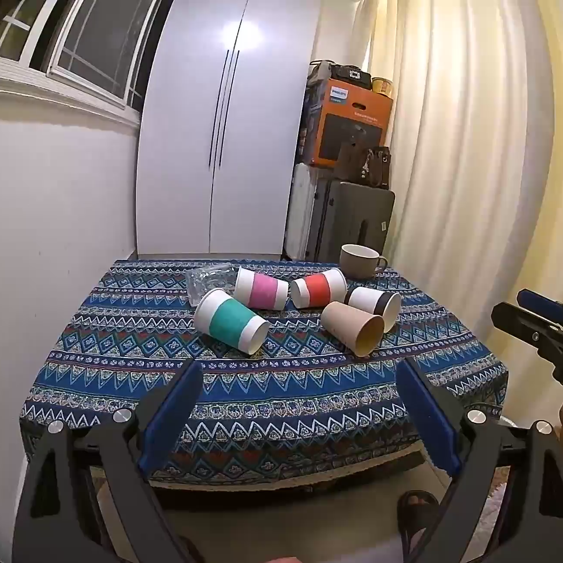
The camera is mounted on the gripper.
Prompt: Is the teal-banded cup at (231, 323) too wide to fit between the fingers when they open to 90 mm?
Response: no

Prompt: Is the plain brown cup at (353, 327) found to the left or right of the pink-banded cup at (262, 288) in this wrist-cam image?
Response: right

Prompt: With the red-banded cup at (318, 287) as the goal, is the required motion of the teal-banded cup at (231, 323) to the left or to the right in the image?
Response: right

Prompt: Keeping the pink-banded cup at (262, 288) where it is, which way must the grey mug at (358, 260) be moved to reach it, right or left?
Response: left

